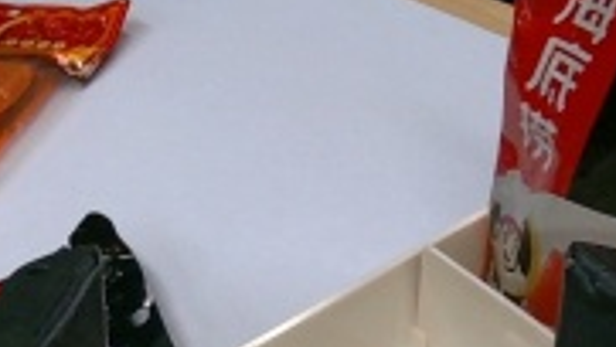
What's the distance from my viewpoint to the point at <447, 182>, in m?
0.374 m.
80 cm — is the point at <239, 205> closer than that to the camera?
Yes.
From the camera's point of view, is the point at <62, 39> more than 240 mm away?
Yes.
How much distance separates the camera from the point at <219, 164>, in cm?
39.1 cm.
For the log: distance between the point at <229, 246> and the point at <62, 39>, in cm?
23.0 cm.
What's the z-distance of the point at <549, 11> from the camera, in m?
0.216 m.
